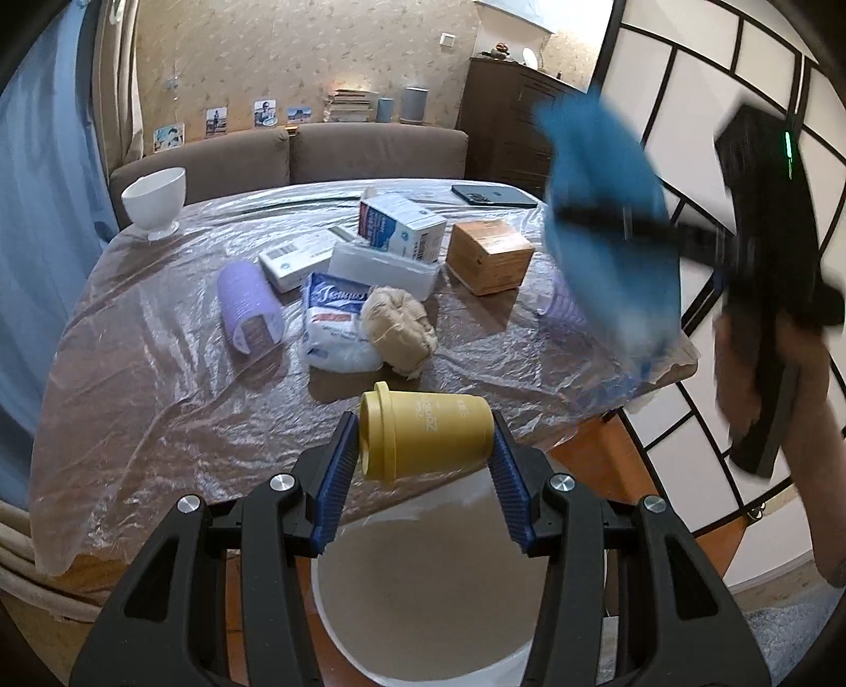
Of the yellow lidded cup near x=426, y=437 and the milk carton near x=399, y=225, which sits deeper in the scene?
The milk carton is further away.
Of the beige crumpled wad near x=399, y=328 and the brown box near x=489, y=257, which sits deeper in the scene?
The brown box is further away.
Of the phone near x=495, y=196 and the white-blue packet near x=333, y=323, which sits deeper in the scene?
The phone is further away.
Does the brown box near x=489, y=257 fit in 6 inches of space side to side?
yes
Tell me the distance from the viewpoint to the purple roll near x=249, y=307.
Close to 19.5 centimetres.
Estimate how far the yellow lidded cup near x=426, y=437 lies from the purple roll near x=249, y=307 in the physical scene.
Straight line: 15.9 centimetres.
